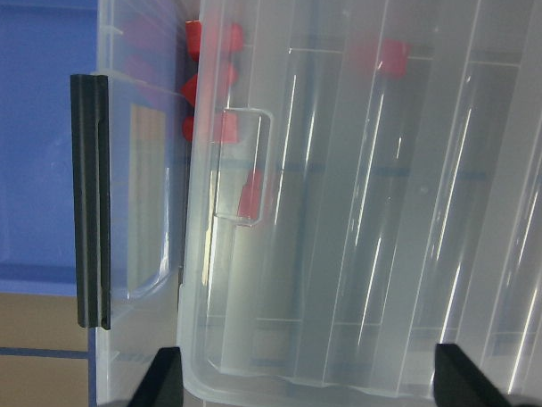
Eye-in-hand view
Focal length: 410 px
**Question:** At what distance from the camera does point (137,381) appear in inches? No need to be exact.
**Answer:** Around 14 inches.

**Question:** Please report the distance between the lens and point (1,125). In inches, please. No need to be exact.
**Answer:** 18 inches or so.

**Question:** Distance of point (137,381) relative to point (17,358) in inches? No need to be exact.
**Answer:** Roughly 9 inches in a straight line.

